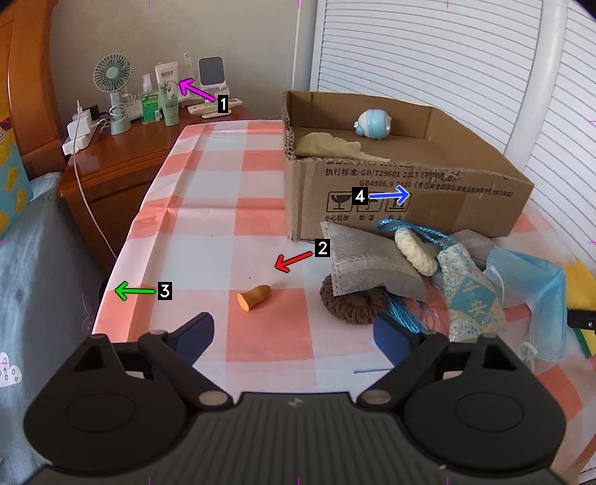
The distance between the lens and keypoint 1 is 69 cm.
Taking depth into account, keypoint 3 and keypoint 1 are 76 cm apart.
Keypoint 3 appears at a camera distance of 18 cm.
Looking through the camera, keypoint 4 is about 20 cm away.
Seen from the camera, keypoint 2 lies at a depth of 21 cm.
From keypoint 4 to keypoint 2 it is 11 cm.
